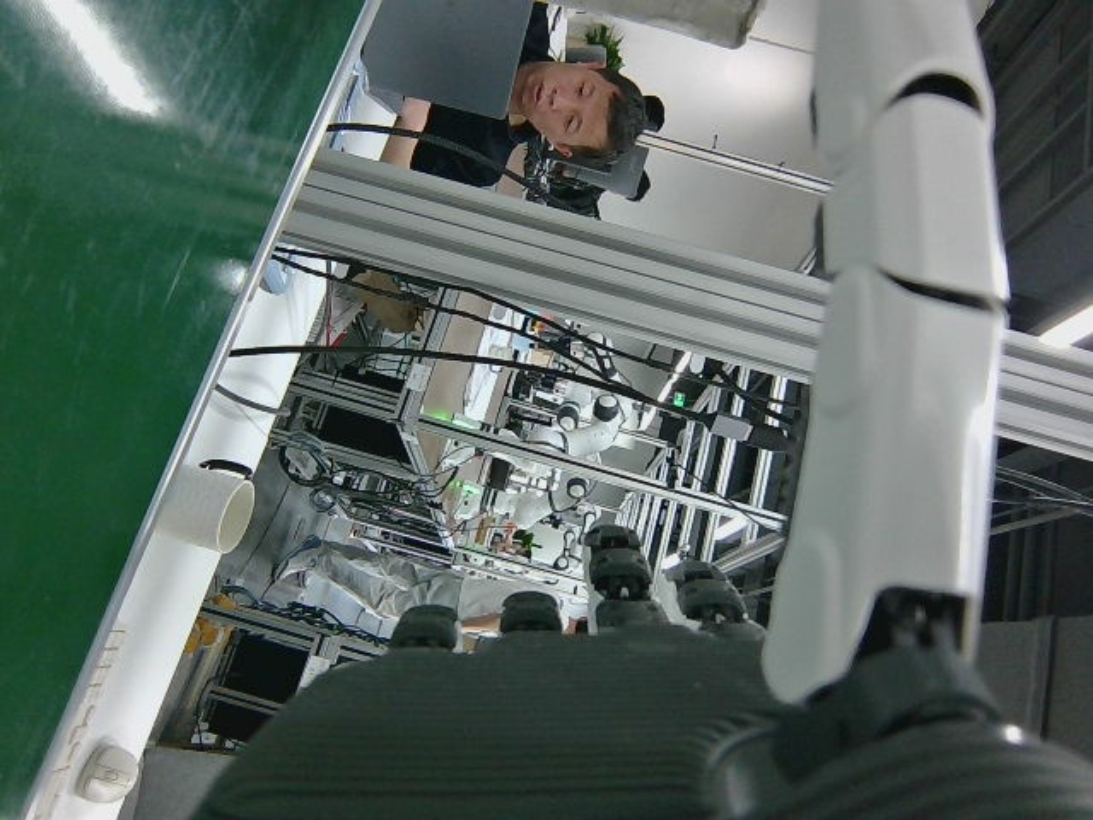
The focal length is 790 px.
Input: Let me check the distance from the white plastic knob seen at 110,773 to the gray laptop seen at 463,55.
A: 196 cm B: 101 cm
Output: B: 101 cm
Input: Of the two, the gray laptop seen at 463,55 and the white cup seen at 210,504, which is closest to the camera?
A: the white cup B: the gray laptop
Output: A: the white cup
